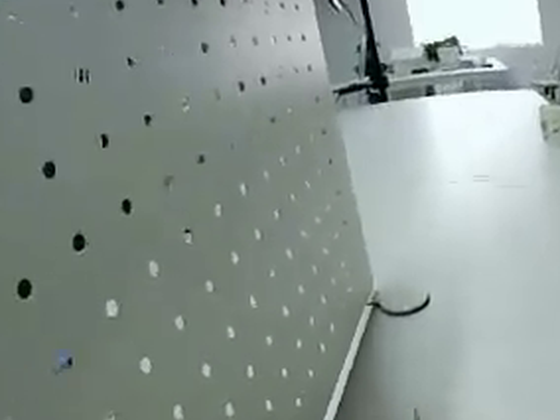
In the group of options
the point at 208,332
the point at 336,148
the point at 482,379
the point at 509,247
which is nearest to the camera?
the point at 208,332

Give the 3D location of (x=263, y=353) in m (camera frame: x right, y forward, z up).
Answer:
(-0.011, 0.217, -0.076)

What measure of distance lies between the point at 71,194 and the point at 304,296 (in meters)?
0.178

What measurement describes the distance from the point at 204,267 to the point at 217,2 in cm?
13.9

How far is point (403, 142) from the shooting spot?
1004 millimetres

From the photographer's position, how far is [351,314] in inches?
13.61

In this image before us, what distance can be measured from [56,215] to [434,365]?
285mm

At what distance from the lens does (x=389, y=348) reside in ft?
1.085

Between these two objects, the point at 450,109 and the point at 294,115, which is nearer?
the point at 294,115

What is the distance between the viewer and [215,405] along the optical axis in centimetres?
17.4

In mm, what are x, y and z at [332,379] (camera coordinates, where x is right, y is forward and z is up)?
(36, 290, -125)

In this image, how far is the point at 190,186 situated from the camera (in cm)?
18.4

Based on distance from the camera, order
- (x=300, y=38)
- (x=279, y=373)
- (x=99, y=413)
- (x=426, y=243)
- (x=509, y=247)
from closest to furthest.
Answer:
1. (x=99, y=413)
2. (x=279, y=373)
3. (x=300, y=38)
4. (x=509, y=247)
5. (x=426, y=243)

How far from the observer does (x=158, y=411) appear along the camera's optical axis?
144 millimetres

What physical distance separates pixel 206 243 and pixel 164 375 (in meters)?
0.062

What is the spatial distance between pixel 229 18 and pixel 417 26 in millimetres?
5424

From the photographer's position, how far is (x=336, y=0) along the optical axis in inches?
74.48

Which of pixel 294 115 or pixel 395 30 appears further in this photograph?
pixel 395 30

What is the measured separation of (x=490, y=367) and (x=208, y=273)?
0.224 metres

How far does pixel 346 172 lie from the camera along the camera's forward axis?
36.6 cm

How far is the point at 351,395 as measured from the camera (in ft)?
0.962

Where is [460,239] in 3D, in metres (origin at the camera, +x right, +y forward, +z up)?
(0.214, 0.465, -0.031)

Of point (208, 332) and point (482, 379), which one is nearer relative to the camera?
point (208, 332)
